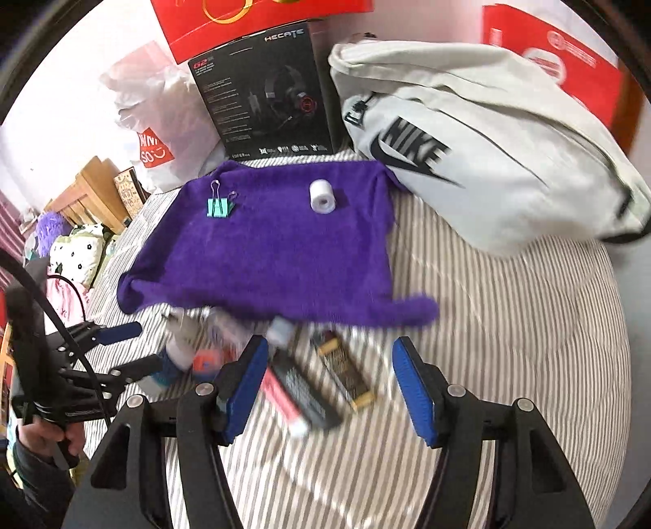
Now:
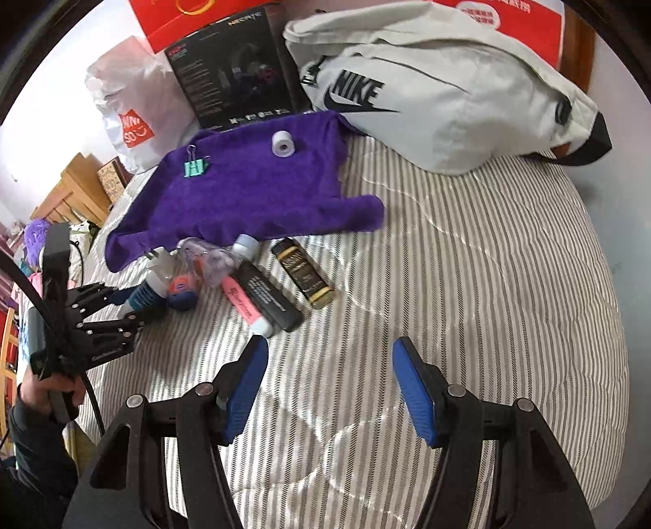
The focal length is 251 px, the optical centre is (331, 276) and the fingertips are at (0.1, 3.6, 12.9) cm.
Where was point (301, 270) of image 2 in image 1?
[344, 370]
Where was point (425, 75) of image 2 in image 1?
[500, 150]
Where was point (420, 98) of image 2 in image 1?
[491, 178]
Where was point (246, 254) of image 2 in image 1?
[281, 340]
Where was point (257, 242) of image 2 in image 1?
[293, 325]
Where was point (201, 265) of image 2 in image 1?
[231, 350]
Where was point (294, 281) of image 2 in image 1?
[334, 378]
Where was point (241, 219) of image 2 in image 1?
[272, 290]
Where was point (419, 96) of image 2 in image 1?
[490, 176]
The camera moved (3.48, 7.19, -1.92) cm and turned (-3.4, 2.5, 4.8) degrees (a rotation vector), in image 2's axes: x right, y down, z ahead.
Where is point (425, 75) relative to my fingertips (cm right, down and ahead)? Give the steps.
In image 1: (500, 150)
Lens distortion: too large to triangulate
Depth by eye ≈ 17.5 cm
Right of the camera ≈ 9.4 cm
Down from the camera ≈ -20.0 cm
From the fingertips = (right, down, depth) - fingertips = (9.4, -20.0, 17.5) - (0.1, 3.6, 12.9) = (9.3, -23.6, 4.6) cm
Is that point where the fingertips would close? no
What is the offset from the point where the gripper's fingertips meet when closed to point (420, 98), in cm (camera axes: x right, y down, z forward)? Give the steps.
In image 1: (491, 178)
Lens distortion: too large to triangulate
Depth by eye ≈ 19.3 cm
Right of the camera ≈ 9.0 cm
Down from the camera ≈ -18.0 cm
From the fingertips = (right, down, depth) - fingertips = (9.0, -18.0, 19.3) - (0.1, 3.6, 12.9) = (8.9, -21.6, 6.4) cm
Is that point where the fingertips would close? no
